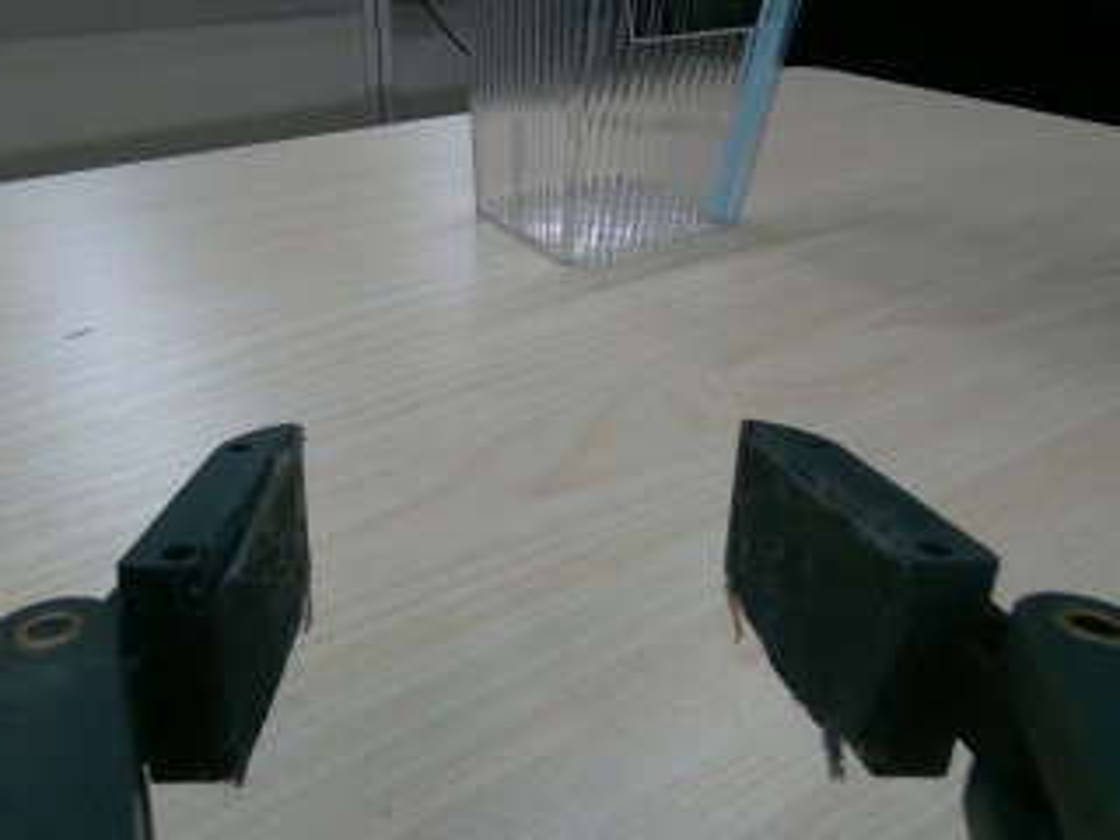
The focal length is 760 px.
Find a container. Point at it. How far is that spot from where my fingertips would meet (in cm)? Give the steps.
Where the fingertips would meet: at (530, 462), depth ≈ 11.2 cm
Container: at (624, 85), depth ≈ 27.0 cm
Forward = object depth − fingertip depth = 27.0 − 11.2 = 15.8 cm
Right of the fingertips ≈ 4.9 cm
Down from the fingertips ≈ -12.5 cm
Distance = √(forward² + right² + down²) = √(15.8² + 4.9² + (-12.5)²) = 20.7 cm
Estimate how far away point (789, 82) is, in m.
0.591
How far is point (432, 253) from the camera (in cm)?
32.3
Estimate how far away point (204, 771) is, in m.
0.071
